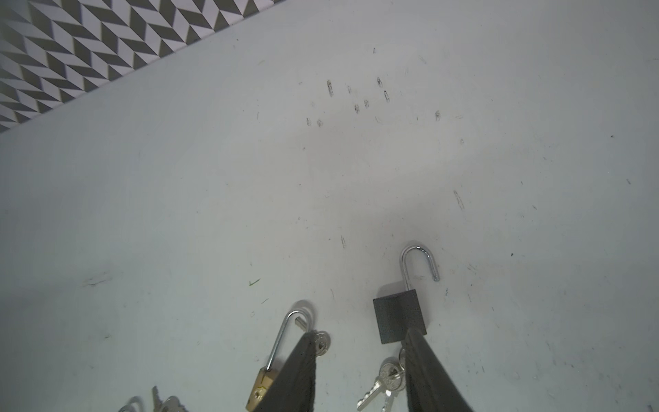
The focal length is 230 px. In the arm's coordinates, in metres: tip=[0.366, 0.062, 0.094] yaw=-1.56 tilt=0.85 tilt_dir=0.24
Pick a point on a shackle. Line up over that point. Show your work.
Shackle: at (403, 264)
Spot straight below the gripper: (379, 332)
Offset right in the picture ~ 0.020 m
Offset up in the picture ~ 0.045 m
Picture right, in the arm's axes = (cos(yaw), sin(yaw)) = (cos(-1.56), sin(-1.56)) = (0.011, -1.000)
Picture up, in the arm's axes = (-sin(yaw), cos(yaw)) = (1.000, 0.011)
Move = offset right * picture right + offset up * picture up = 0.020 * (0.011, -1.000) + 0.045 * (1.000, 0.011) = (0.045, -0.020) m
Target = tip + move = (0.366, 0.062) + (0.045, -0.020) = (0.411, 0.042) m
Distance to move = sqrt(0.045**2 + (-0.020)**2) = 0.049 m
Lined up already (within 0.02 m)? 0.049 >= 0.02, so no
